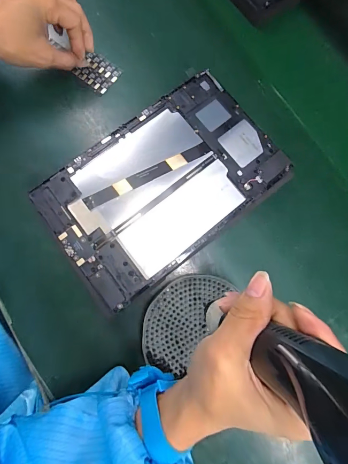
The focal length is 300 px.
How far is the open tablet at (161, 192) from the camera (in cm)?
32.1
